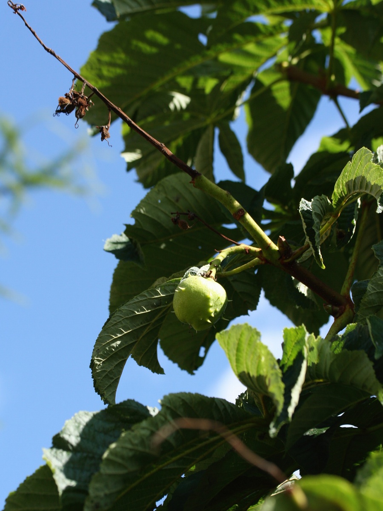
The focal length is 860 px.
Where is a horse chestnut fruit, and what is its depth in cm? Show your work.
Position in the image: (199, 301)
Edges: (184, 278), (212, 324)
Size in pixels = √((212 - 184)² + (324 - 278)²) = 54 px
Real size ≈ 3.5 cm
Depth = focal length × real size / size in pixels = 860 × 3.5 / 54 = 55.7 cm
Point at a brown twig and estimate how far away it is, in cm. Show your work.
Position in the image: (224, 435)
Edges: (166, 424), (286, 477)
Size in pixels = √((286 - 166)² + (477 - 424)²) = 131 px
Real size ≈ 8.3 cm
Depth = focal length × real size / size in pixels = 860 × 8.3 / 131 = 54.5 cm
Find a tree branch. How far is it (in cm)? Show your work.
Position in the image: (222, 194)
Edges: (10, 0), (350, 301)
Size in pixels = √((350 - 10)² + (301 - 0)²) = 454 px
Real size ≈ 30.7 cm
Depth = focal length × real size / size in pixels = 860 × 30.7 / 454 = 58.2 cm
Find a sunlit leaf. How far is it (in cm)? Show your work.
Position in the image: (131, 337)
Edges: (96, 391), (175, 279)
Size in pixels = √((175 - 96)² + (391 - 279)²) = 137 px
Real size ≈ 9.9 cm
Depth = focal length × real size / size in pixels = 860 × 9.9 / 137 = 62.1 cm
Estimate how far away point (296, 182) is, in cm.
83.1
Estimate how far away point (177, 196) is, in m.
0.798
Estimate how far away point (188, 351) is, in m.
0.853
